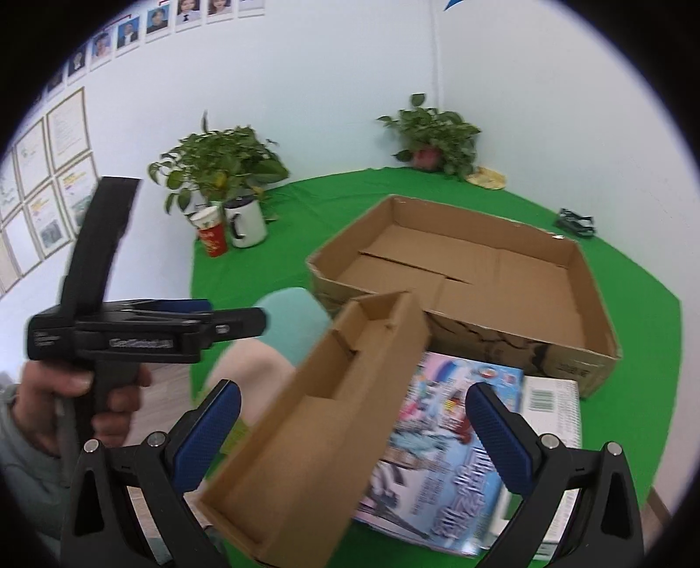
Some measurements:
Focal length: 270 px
depth of the spot at [389, 460] (mm):
173
depth reading for the spot at [487, 111] (mm):
832
the spot at [447, 427] observed depth (mm):
184
additional distance the spot at [190, 208] beyond the spot at [494, 406] (mm):
663
